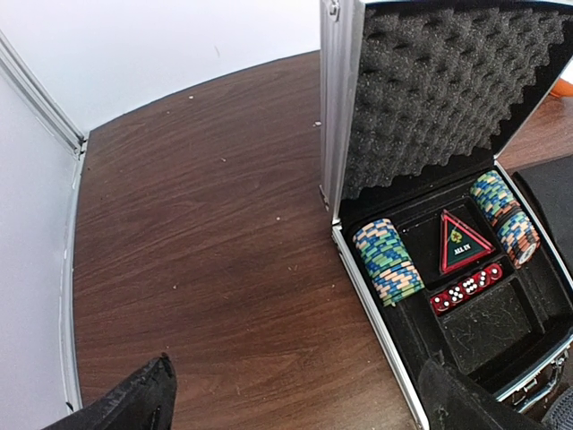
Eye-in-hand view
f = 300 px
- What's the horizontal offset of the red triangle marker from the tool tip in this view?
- right by 0.163 metres
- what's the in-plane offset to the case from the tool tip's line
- right by 0.080 metres, up by 0.097 metres
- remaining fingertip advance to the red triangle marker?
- approx. 0.170 metres
